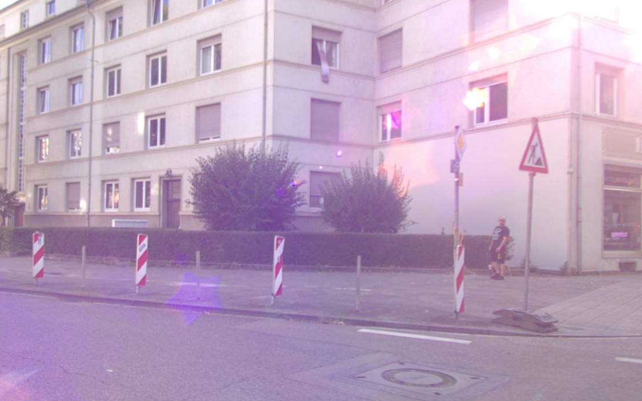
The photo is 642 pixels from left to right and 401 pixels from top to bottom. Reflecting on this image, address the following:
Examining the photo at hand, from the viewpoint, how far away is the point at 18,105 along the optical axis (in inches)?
1430

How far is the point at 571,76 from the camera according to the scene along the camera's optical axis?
61.9ft

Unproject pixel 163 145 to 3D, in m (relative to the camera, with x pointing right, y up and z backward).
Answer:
(-8.41, 2.87, -29.78)

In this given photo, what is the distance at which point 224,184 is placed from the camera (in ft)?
61.4

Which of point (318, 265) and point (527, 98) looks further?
point (527, 98)

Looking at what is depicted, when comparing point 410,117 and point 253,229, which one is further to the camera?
point 410,117

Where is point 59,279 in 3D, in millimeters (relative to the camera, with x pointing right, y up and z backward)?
(-7012, -2052, -14562)

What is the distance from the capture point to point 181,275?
15535 millimetres

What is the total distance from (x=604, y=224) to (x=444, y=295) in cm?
988

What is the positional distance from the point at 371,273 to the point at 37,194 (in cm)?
2621

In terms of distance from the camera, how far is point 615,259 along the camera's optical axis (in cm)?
1980

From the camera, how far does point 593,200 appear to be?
1925cm

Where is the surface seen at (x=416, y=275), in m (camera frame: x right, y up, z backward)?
(2.53, -1.99, -16.18)

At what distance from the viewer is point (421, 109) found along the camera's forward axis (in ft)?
78.3

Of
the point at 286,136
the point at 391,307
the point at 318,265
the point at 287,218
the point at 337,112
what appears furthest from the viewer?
the point at 337,112

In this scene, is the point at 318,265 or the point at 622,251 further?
the point at 622,251

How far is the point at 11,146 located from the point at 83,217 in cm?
1054

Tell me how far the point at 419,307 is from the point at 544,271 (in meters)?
10.4

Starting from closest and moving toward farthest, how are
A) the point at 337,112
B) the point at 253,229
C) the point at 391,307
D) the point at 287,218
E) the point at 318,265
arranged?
the point at 391,307, the point at 318,265, the point at 253,229, the point at 287,218, the point at 337,112

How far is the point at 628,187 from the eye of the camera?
20.8 meters

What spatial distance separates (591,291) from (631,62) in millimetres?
10375

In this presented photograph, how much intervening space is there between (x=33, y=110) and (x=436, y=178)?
2561 cm

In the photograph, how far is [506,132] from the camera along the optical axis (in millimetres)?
20620
